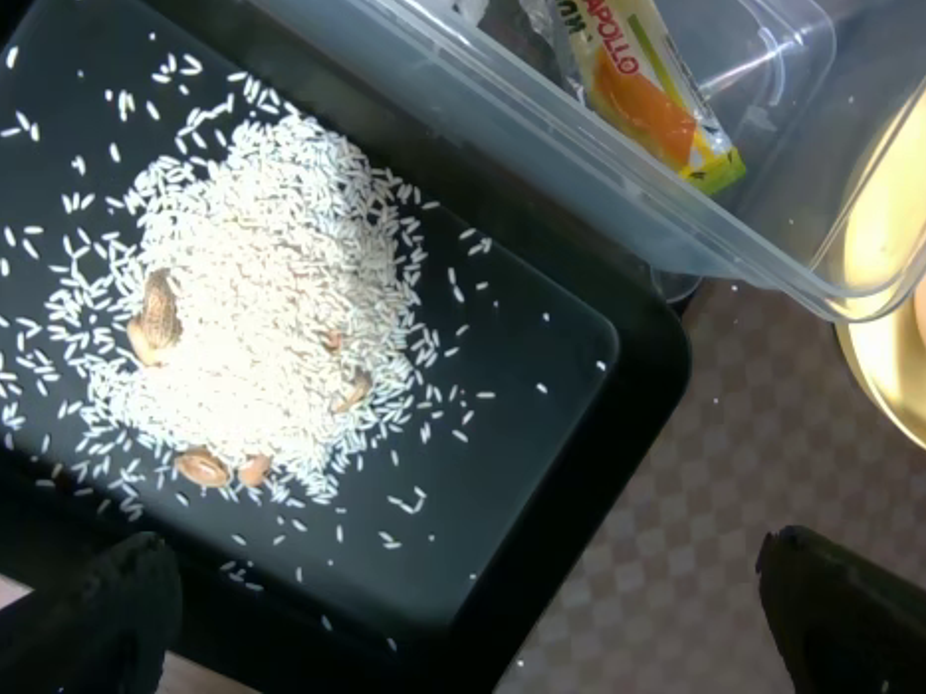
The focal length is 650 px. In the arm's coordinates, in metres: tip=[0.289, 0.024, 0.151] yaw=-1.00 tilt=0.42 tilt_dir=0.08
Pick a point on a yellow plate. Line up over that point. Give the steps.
Yellow plate: pixel (907, 385)
Where the gripper would land: (377, 390)
Gap right in the image ≈ 0.237 m
Gap up in the image ≈ -0.003 m
Image right, in the arm's axes = (cos(yaw), sin(yaw)) = (cos(-1.00), sin(-1.00)) = (0.540, -0.841)
Image up, in the arm's axes = (-sin(yaw), cos(yaw)) = (0.841, 0.540)
Move = gap right * image right + gap up * image up = 0.237 * (0.540, -0.841) + (-0.003) * (0.841, 0.540) = (0.125, -0.201) m
Target = tip + move = (0.289, 0.024) + (0.125, -0.201) = (0.414, -0.177) m
Length of the move = sqrt(0.125^2 + (-0.201)^2) = 0.237 m
Lined up before the move (within 0.02 m)? 0.237 >= 0.02, so no
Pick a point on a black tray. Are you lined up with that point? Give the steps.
Black tray: pixel (524, 486)
Where the gripper would land: (377, 390)
Gap right in the image ≈ 0.060 m
Gap up in the image ≈ -0.042 m
Image right, in the arm's axes = (cos(yaw), sin(yaw)) = (cos(-1.00), sin(-1.00)) = (0.540, -0.841)
Image up, in the arm's axes = (-sin(yaw), cos(yaw)) = (0.841, 0.540)
Move = gap right * image right + gap up * image up = 0.060 * (0.540, -0.841) + (-0.042) * (0.841, 0.540) = (-0.003, -0.073) m
Target = tip + move = (0.289, 0.024) + (-0.003, -0.073) = (0.286, -0.049) m
Length of the move = sqrt((-0.003)^2 + (-0.073)^2) = 0.073 m
Lined up (within 0.02 m)? 0.073 >= 0.02, so no
